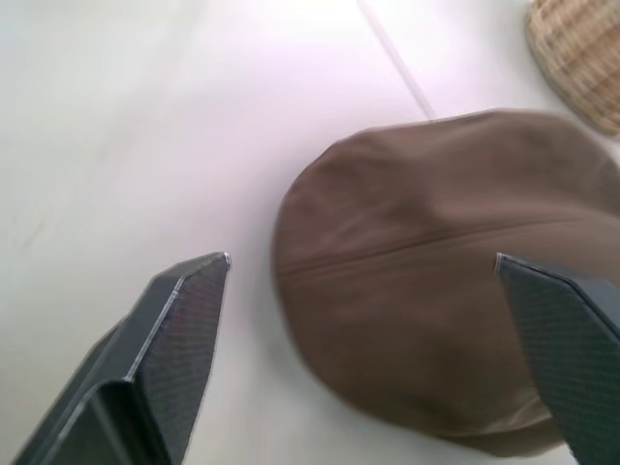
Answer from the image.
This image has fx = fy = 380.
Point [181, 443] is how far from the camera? about 2.8 inches
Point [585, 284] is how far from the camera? about 2.8 inches
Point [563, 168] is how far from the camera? about 8.8 inches
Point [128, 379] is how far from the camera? about 2.2 inches
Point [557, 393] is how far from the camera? about 3.0 inches
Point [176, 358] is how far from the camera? about 2.8 inches
